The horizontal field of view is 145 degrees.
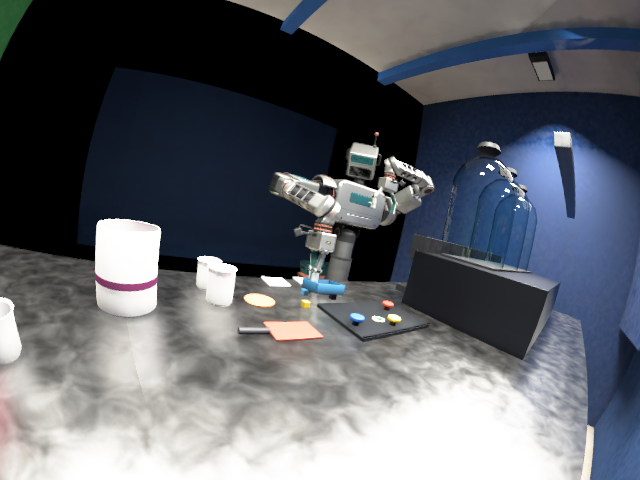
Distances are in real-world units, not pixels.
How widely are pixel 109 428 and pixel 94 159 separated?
4.49 metres

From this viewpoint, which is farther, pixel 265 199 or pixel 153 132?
pixel 265 199

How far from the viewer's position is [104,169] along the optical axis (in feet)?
9.49

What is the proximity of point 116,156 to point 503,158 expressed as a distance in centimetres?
523.4

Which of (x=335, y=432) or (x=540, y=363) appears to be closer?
(x=335, y=432)

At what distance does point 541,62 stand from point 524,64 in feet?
0.99

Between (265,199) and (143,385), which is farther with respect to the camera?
(265,199)

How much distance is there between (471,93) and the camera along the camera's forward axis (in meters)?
2.26

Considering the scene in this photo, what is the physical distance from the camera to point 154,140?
10.678 ft

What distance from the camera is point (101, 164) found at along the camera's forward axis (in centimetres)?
284.5

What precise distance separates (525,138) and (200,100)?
15.088 ft

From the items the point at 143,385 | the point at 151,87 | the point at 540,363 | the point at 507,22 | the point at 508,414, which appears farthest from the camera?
the point at 151,87

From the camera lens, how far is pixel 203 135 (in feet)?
12.04

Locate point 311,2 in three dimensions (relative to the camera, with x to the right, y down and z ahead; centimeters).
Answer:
(-6.4, -180.1, 132.4)

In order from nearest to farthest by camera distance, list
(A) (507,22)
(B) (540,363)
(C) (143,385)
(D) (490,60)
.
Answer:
1. (C) (143,385)
2. (B) (540,363)
3. (A) (507,22)
4. (D) (490,60)

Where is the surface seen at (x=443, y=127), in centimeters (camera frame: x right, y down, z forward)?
(155.0, -141.2, 270.9)

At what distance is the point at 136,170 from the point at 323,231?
12.856 feet

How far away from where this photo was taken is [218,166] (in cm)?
392.8

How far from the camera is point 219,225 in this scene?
415.0cm

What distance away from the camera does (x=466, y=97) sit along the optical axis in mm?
2392

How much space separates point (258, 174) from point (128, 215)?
7.834 ft

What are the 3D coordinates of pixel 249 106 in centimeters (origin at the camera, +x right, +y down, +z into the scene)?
(-124.9, -236.5, 394.9)

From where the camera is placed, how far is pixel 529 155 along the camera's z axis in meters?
1.80
